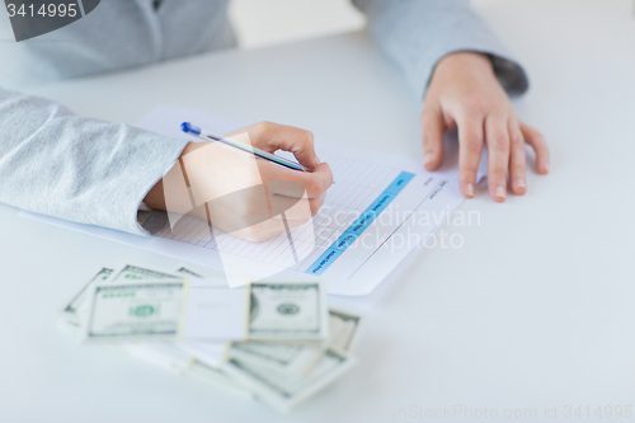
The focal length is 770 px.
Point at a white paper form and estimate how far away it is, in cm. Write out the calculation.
Position in the image: (333, 236)
Edge pixels: (28, 214), (462, 198)
Size in pixels = √((462 − 28)² + (214 − 198)²) = 434 px
True size ≈ 35.0 cm
Depth = focal length × true size / size in pixels = 770 × 35.0 / 434 = 62.1 cm
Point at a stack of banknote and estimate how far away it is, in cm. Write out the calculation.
Position in the image: (221, 329)
Edge pixels: (69, 301), (353, 357)
Size in pixels = √((353 − 69)² + (357 − 301)²) = 289 px
True size ≈ 18.3 cm
Depth = focal length × true size / size in pixels = 770 × 18.3 / 289 = 48.8 cm
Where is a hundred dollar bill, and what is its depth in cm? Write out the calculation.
Position in the image: (207, 313)
Edge pixels: (88, 313), (327, 313)
Size in pixels = 327 − 88 = 239 px
True size ≈ 15.2 cm
Depth = focal length × true size / size in pixels = 770 × 15.2 / 239 = 49.0 cm
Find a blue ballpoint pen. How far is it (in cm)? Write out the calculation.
Position in the image: (241, 146)
Edge pixels: (180, 126), (311, 170)
Size in pixels = √((311 − 180)² + (170 − 126)²) = 138 px
True size ≈ 9.9 cm
Depth = focal length × true size / size in pixels = 770 × 9.9 / 138 = 55.2 cm
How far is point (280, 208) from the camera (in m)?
0.601
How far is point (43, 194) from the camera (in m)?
0.624
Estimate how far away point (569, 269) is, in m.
0.577
